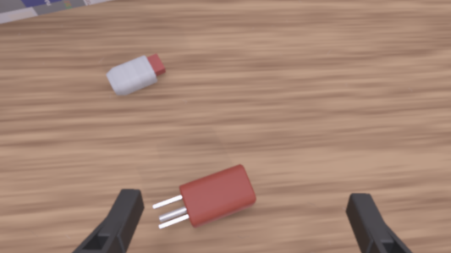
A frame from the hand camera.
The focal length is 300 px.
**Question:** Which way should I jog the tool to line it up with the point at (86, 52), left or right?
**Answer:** Left for the point at (86, 52).

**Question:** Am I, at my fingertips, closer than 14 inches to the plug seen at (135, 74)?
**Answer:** yes

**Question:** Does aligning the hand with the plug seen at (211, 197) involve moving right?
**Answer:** no

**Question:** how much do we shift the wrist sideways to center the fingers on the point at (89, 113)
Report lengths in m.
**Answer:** I'd say 0.116 metres left.

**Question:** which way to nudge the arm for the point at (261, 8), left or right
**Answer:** Right for the point at (261, 8).

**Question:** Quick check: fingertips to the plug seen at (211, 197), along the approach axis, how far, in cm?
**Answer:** 5.3 centimetres.

